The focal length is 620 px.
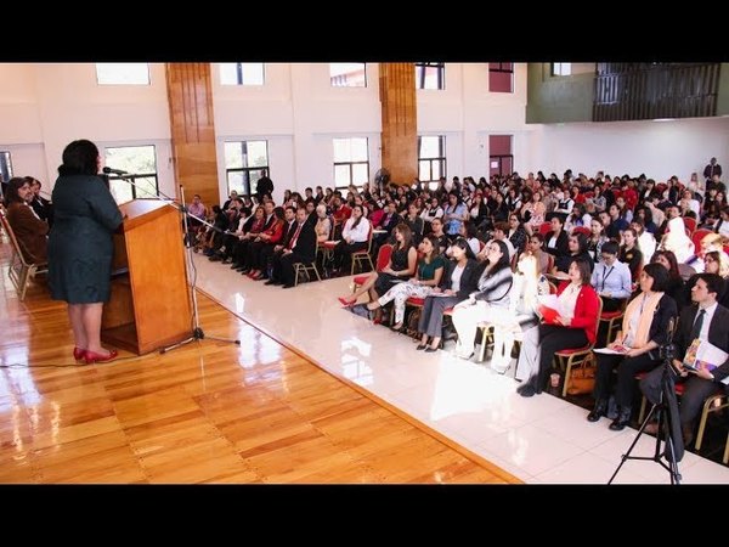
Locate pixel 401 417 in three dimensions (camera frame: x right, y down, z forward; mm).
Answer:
(225, 875, 3750)

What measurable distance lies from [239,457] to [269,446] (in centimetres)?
19

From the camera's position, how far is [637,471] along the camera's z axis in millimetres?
3551

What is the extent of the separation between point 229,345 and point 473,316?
2.12 metres

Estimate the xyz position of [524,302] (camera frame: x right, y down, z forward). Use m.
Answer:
(1.35, 0.24, 5.22)

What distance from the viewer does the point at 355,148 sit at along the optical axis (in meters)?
16.1

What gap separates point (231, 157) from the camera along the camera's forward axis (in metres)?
14.4

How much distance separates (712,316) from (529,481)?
166 centimetres

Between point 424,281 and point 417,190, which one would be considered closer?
point 424,281

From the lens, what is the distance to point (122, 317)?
5230mm

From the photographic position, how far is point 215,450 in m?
3.37

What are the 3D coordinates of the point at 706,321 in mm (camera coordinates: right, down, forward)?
(2184, 306, 3939)

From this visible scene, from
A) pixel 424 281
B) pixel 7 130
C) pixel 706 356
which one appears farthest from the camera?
pixel 7 130

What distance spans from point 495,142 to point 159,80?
10.1 metres

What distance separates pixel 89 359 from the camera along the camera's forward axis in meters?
4.59

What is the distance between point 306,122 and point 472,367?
35.5ft

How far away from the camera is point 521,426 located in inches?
162

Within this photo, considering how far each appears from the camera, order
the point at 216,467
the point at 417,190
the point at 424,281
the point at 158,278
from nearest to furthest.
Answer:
the point at 216,467, the point at 158,278, the point at 424,281, the point at 417,190

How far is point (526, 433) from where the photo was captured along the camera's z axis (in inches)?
158

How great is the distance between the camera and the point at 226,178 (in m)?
14.4

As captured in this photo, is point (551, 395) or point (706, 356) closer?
point (706, 356)

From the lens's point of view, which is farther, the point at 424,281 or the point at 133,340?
the point at 424,281

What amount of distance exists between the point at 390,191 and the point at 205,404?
10380 mm
